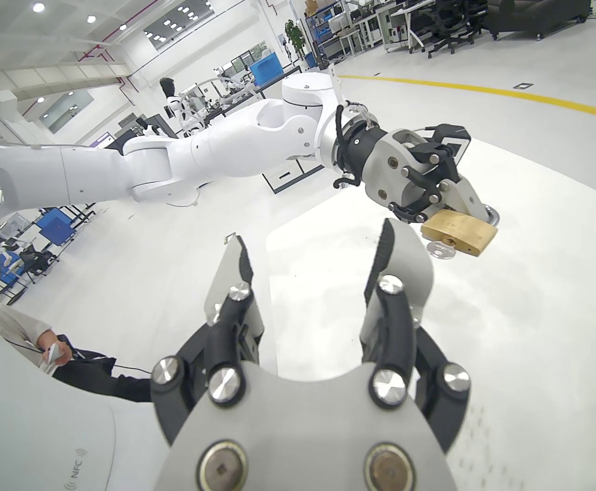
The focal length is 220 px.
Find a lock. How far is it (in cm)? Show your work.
Position in the image: (458, 230)
Edges: (452, 246), (465, 214)
Size in pixels = √((465 − 452)² + (246 − 214)²) = 35 px
Actual size ≈ 2.8 cm
Depth = focal length × actual size ÷ size in pixels = 220 × 2.8 ÷ 35 = 17.6 cm
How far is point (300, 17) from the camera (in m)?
4.87
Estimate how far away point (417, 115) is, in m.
2.23
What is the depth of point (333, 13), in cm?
484.1
